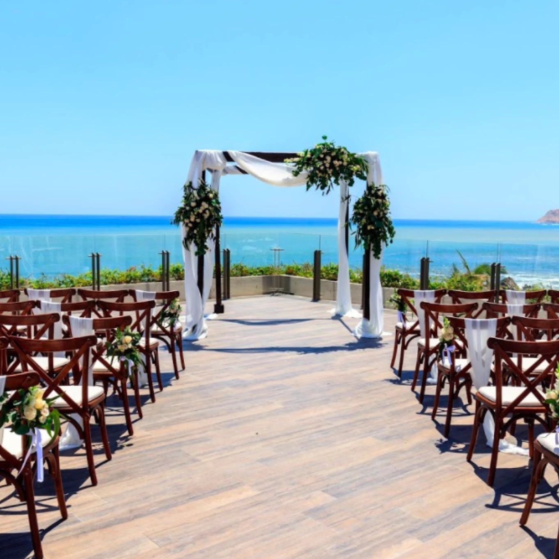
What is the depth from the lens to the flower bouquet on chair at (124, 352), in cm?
485.2
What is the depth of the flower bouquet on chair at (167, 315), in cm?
662.1
